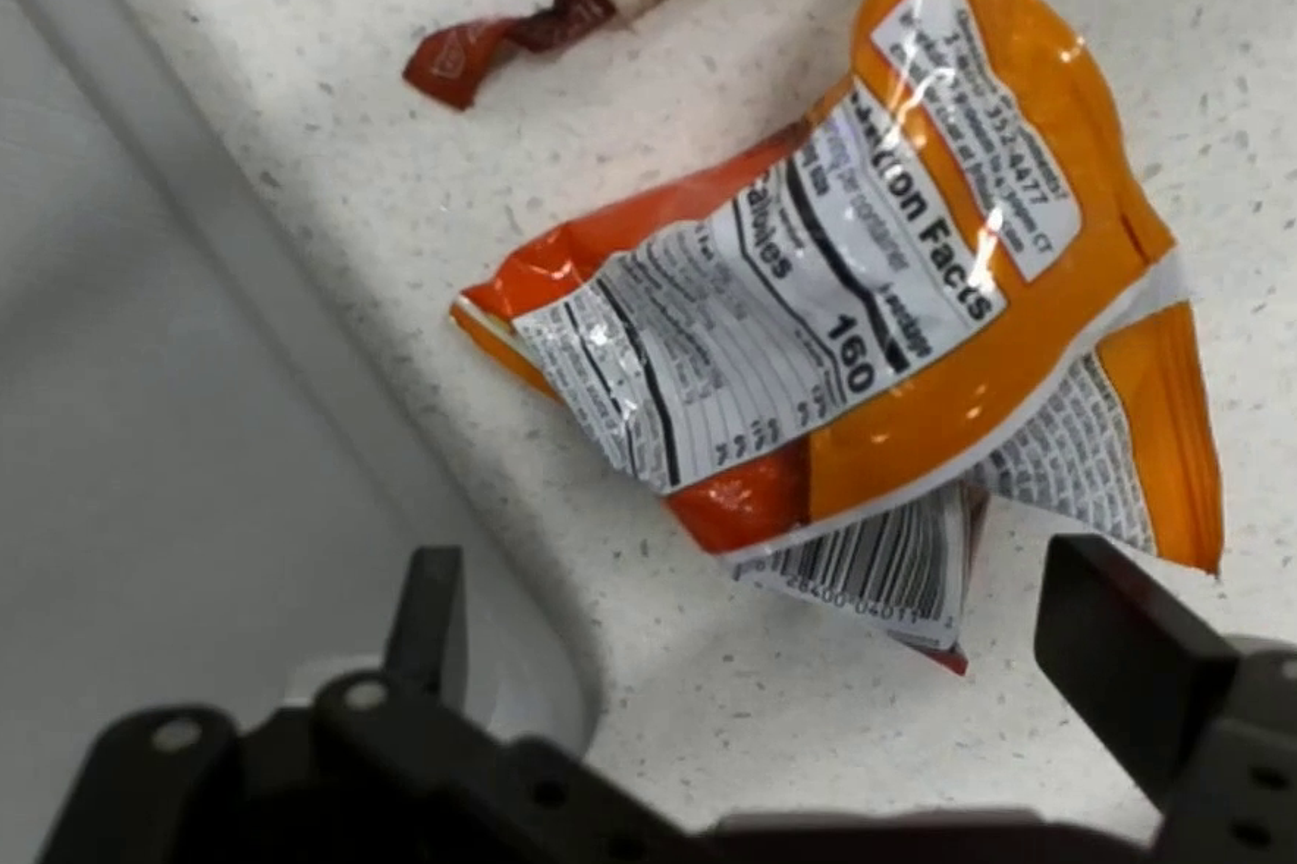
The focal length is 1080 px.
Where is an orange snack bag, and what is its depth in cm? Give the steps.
Location: (872, 317)
Edges: (699, 543), (1140, 188)
Span in the image = √((1140 − 699)² + (543 − 188)²) = 566 px
Real span ≈ 8.0 cm
Distance from the camera = focal length × real span ÷ span in the image = 1080 × 8.0 ÷ 566 = 15.3 cm
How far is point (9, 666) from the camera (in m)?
0.255
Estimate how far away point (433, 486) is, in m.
0.227
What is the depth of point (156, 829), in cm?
9.5
